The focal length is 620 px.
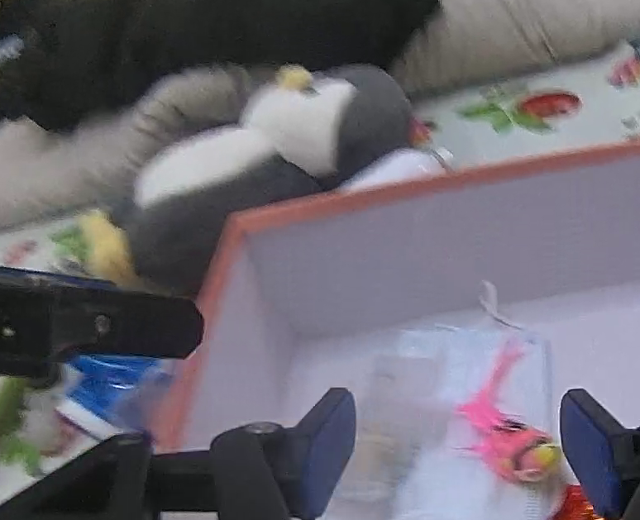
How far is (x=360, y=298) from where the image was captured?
1.391 ft

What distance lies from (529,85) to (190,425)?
52.5 centimetres

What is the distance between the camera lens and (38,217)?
0.763 m

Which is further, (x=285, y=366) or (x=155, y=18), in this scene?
(x=155, y=18)

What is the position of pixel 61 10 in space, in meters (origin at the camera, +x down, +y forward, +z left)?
(-0.343, 0.770, 0.383)

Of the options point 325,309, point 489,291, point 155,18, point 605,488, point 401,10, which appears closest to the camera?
point 605,488

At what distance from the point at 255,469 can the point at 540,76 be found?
645 millimetres

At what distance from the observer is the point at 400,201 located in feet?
1.227

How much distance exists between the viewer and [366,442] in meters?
0.372

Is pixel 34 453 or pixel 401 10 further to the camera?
pixel 401 10

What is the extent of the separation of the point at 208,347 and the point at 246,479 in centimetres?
24.7

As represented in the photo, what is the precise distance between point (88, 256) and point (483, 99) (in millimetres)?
444

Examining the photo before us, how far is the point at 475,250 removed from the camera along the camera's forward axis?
38.5 centimetres

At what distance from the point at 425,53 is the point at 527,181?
33.7 cm

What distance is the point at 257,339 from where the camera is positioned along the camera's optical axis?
0.390 meters

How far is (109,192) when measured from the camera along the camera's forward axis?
28.70 inches

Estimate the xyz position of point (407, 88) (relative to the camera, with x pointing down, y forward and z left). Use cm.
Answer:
(-19.2, 66.1, -9.3)

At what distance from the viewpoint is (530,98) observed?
61.0 cm

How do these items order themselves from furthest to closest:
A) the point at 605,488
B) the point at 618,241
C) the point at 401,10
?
the point at 401,10 > the point at 618,241 > the point at 605,488

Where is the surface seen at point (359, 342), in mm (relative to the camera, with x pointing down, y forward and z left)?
(59, 437, -27)

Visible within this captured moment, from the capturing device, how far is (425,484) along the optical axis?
0.337 metres

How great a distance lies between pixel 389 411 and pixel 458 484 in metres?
0.071

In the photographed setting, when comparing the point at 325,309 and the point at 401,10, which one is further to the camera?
the point at 401,10
